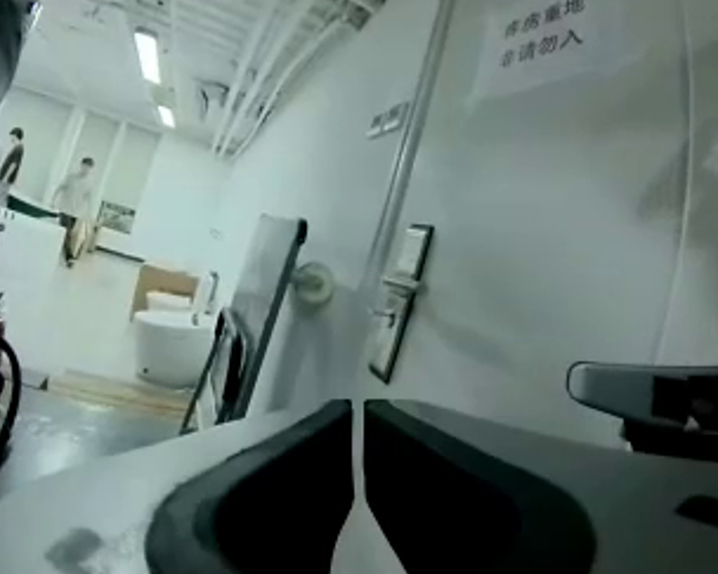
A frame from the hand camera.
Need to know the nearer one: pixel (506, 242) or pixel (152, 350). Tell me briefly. Out of pixel (506, 242) and pixel (152, 350), closest to the camera is pixel (506, 242).
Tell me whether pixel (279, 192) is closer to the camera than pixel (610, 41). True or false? False.
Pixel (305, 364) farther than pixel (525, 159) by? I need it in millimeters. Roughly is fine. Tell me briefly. The distance from the camera to pixel (305, 364) exceeds that to pixel (525, 159) by 621 millimetres.
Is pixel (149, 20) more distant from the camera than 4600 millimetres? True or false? False.
